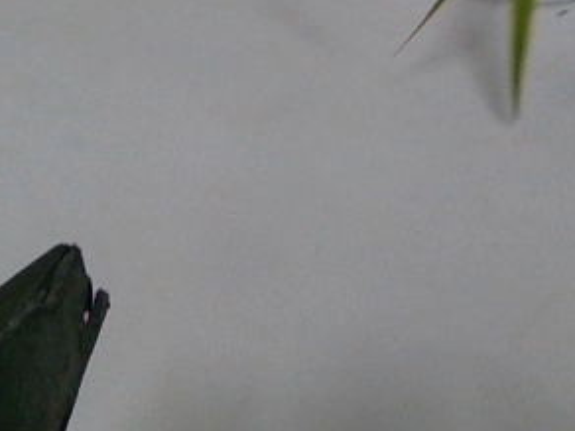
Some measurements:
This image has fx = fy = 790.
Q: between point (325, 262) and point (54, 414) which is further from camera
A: Point (325, 262).
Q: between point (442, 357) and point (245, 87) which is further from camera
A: Point (245, 87).
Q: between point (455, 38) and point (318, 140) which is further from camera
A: Point (455, 38).
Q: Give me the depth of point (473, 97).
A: Approx. 13.6 inches.
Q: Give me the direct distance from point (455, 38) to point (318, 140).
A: Approx. 4.4 inches.
